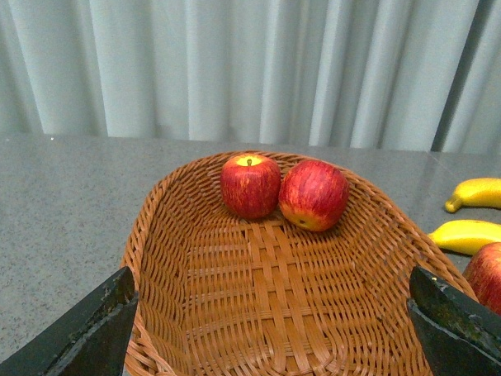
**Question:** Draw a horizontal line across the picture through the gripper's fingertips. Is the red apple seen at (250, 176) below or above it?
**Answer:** Above.

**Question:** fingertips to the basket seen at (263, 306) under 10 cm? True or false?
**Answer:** False.

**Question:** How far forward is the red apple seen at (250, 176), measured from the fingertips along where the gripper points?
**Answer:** 9.0 in.

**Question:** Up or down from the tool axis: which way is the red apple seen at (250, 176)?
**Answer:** Down.

